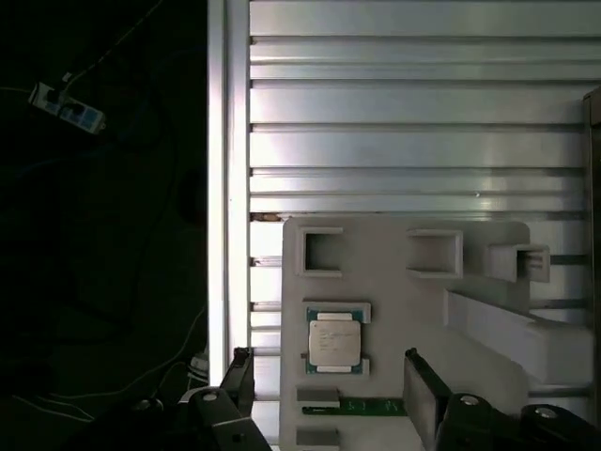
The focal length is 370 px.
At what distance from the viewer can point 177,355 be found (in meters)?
1.14

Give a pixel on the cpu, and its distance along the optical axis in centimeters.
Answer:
(334,340), 30.7 centimeters

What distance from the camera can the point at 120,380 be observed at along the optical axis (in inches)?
45.06

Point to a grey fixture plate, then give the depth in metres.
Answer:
[394, 269], 0.323 metres

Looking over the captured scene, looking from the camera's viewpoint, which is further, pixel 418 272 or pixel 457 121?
pixel 457 121

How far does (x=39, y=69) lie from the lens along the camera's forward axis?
1146 millimetres

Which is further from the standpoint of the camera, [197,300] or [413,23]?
[197,300]

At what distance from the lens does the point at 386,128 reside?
33.1 cm

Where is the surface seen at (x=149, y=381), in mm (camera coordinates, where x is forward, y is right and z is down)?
(1143, -461, 459)

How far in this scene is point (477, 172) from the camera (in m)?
0.33

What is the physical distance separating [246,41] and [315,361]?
28.5 centimetres

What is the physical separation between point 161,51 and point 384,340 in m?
1.17

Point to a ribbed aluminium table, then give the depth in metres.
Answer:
[404, 112], 0.331 metres

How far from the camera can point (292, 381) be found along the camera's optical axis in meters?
0.32

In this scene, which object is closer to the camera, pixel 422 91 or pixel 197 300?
pixel 422 91

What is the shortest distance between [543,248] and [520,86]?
15.1 centimetres

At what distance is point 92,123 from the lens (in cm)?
114.3

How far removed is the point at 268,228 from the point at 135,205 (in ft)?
3.11

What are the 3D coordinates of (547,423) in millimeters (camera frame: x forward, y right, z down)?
(93, 63, 48)

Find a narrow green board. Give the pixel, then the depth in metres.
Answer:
(366,406), 0.305 metres

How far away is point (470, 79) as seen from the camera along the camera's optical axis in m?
0.33
